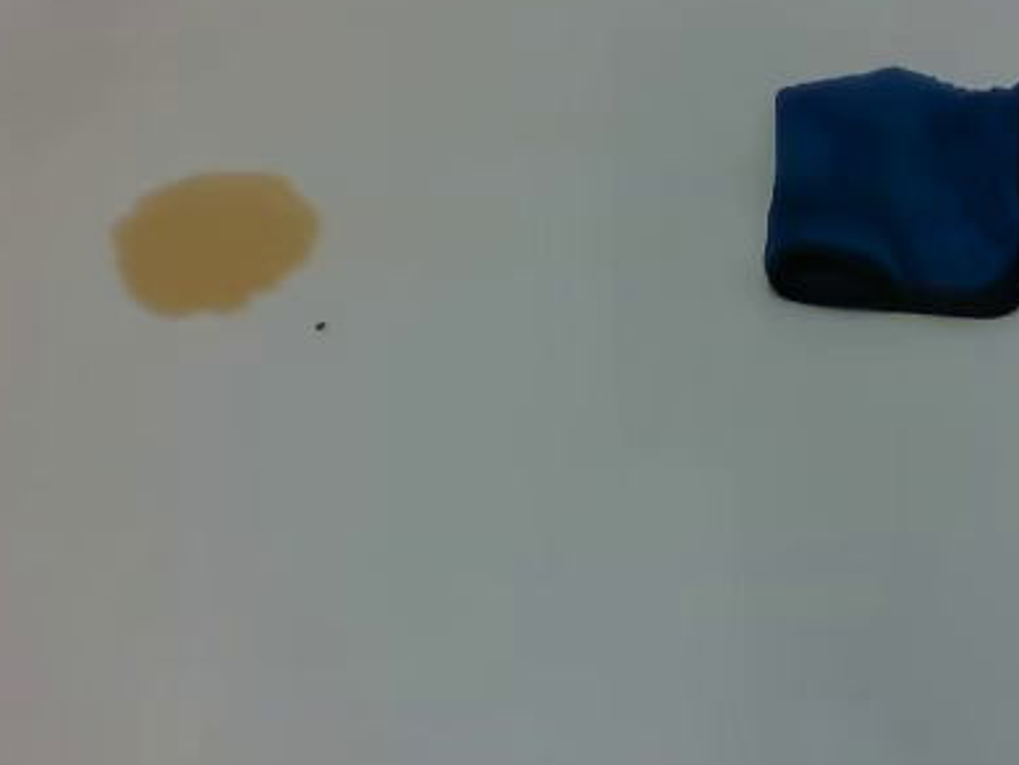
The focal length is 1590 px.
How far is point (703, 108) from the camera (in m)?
0.655
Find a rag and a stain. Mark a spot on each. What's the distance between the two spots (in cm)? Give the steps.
Rag: at (912, 195), depth ≈ 61.2 cm
Stain: at (216, 242), depth ≈ 62.0 cm
Gap across the image ≈ 26.9 cm
Depth gap = 62.0 − 61.2 = 0.8 cm
Straight-line distance = √(gap across the image² + depth gap²) = √(26.9² + 0.8²) = 26.9 cm
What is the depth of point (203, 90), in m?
0.661
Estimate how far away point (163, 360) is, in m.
0.591
